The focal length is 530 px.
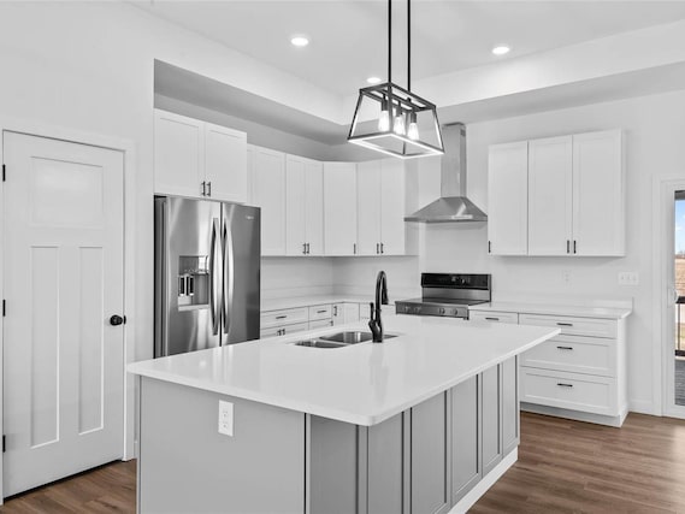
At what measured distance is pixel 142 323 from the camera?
3482mm

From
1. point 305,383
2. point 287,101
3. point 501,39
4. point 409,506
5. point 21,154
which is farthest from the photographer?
point 287,101

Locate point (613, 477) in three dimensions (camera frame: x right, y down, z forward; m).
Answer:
(1.63, 1.33, 3.16)

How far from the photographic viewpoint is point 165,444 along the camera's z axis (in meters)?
2.15

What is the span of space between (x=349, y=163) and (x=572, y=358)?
9.87 feet

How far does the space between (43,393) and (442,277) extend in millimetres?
3723

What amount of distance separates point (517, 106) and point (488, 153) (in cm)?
57

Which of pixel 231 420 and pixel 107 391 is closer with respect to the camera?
pixel 231 420

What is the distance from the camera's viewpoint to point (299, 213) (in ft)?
17.6

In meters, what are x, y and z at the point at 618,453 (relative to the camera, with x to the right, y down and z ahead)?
(1.86, 1.33, 3.55)

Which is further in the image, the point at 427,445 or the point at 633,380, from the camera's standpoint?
the point at 633,380

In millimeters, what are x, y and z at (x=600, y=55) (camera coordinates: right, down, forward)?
(1931, -1507, 3937)

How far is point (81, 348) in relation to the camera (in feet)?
10.4

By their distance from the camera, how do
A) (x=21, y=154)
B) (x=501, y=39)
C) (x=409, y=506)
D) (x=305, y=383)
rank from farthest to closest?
(x=501, y=39) → (x=21, y=154) → (x=409, y=506) → (x=305, y=383)

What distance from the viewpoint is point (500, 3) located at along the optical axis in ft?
11.1

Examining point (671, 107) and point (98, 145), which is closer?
point (98, 145)

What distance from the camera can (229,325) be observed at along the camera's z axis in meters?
3.84

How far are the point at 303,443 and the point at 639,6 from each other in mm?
3486

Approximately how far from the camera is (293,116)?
16.4 ft

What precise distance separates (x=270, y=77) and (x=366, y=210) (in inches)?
71.1

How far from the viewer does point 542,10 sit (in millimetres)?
3465

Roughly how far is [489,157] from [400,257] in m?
1.50

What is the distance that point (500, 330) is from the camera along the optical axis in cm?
314
